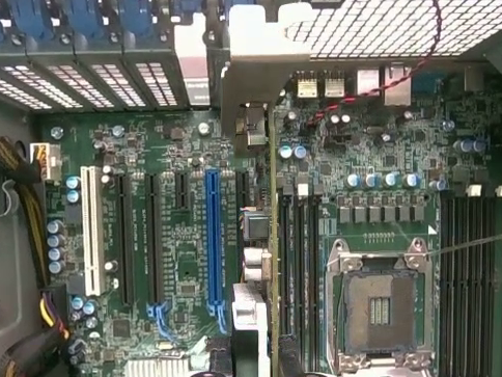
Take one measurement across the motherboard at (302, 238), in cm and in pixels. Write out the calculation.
Real span ≈ 31.4 cm
Edge pixels: (48, 247), (499, 232)
Span in the image = √((499 − 48)² + (247 − 232)²) = 451 px
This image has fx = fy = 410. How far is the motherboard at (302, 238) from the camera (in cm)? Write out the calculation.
Distance from the camera = focal length × real span ÷ span in the image = 410 × 31.4 ÷ 451 = 28.5 cm
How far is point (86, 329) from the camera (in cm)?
28.4
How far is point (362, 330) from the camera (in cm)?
28.7
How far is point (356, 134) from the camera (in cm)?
28.1
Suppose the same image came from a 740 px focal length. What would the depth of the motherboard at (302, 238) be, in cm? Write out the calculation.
Distance from the camera = focal length × real span ÷ span in the image = 740 × 31.4 ÷ 451 = 51.5 cm
